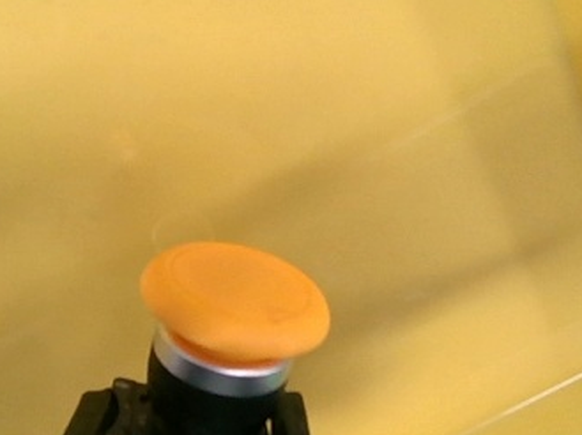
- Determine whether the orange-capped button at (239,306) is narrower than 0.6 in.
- nope
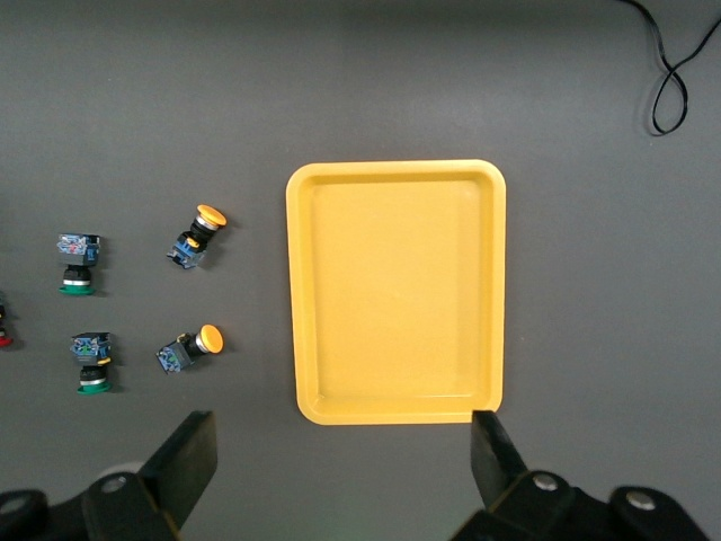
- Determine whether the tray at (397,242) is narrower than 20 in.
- yep
